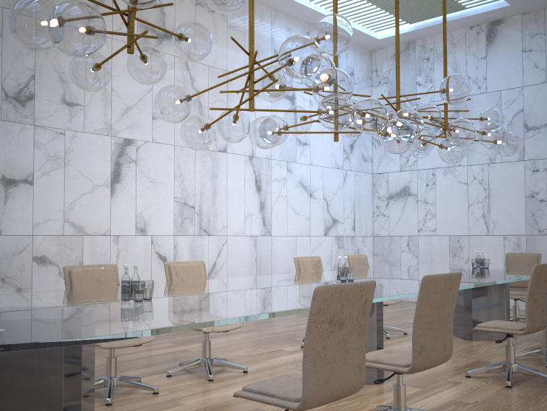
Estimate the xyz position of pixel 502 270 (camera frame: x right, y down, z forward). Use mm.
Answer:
(2655, 747, 6895)

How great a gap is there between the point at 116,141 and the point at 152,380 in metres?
3.55

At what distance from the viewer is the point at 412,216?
11383mm

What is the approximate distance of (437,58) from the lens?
11.2 meters

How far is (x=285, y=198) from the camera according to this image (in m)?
10.0

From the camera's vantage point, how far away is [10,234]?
6594 millimetres

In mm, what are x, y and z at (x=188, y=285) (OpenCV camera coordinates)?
(-678, 636, 4754)

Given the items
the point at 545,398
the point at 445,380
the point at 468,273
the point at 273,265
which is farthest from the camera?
the point at 273,265

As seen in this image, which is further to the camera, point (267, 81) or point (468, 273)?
point (468, 273)

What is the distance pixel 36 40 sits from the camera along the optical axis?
315 cm

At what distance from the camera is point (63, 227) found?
707 centimetres

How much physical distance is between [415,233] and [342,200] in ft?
5.03

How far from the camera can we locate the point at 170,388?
4.83 m

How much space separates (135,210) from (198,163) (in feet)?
4.23

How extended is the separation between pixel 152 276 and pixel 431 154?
5.88 meters

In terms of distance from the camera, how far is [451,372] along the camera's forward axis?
5.33 m

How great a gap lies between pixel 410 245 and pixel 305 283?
687 centimetres

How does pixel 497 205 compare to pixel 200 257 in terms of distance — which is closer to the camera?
pixel 200 257

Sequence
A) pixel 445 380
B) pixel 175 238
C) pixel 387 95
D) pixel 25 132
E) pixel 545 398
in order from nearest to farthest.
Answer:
pixel 545 398
pixel 445 380
pixel 25 132
pixel 175 238
pixel 387 95

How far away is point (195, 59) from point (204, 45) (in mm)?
123

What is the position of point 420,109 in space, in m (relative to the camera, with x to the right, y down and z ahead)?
(1.52, -0.99, 6.17)

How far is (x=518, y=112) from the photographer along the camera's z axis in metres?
10.1
